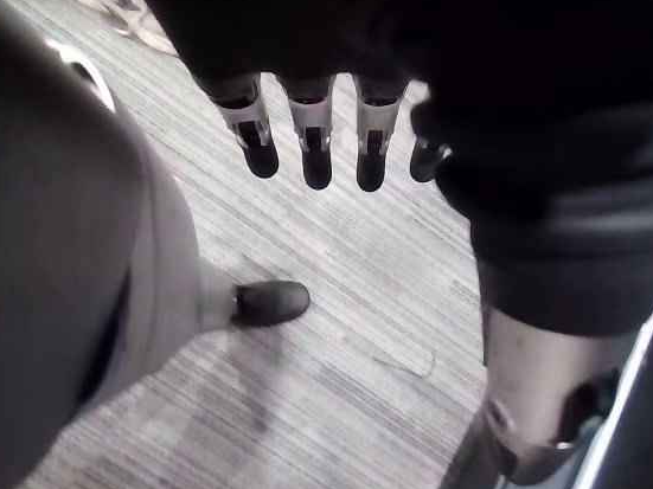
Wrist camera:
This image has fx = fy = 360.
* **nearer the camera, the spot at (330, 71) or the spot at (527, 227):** The spot at (527, 227)
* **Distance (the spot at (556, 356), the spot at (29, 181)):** 0.161 m
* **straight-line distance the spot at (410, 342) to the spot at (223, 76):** 0.567 m
